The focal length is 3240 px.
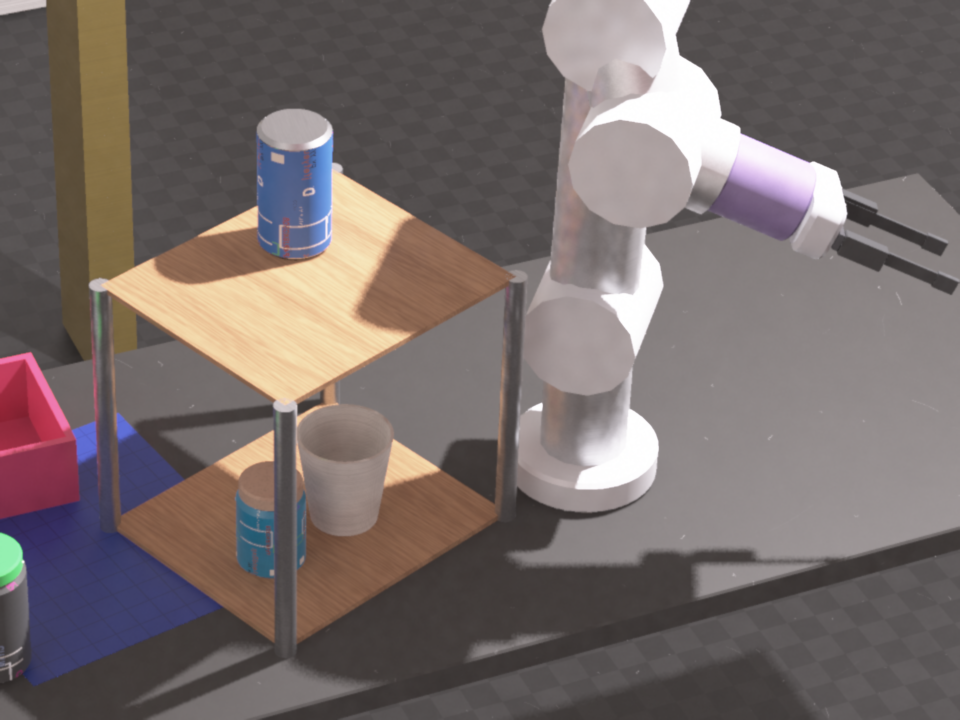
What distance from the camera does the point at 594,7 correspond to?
273.4cm

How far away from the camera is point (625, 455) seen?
305.7 centimetres

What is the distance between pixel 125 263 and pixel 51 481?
4.789 ft

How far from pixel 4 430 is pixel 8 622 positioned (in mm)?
367

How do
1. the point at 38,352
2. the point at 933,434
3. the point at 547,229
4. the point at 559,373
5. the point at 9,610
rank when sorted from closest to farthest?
1. the point at 9,610
2. the point at 559,373
3. the point at 933,434
4. the point at 38,352
5. the point at 547,229

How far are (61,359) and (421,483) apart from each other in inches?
63.21

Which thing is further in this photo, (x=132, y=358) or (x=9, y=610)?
(x=132, y=358)

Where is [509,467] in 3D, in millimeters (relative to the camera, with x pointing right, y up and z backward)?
(27, -99, -2987)

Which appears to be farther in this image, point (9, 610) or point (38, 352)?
point (38, 352)

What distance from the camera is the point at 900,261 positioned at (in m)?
2.812

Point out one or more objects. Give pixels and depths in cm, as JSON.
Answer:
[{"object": "can", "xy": [294, 184], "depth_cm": 282.9}]

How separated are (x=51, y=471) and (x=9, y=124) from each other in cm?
214.4

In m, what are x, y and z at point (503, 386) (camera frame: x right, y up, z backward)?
(0.021, -0.024, -2.936)

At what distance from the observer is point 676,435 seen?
3.142 meters

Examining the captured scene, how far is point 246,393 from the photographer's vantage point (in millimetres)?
3174

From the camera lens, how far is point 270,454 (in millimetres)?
3087

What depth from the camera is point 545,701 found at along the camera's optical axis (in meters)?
4.026

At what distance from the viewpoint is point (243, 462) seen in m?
3.075
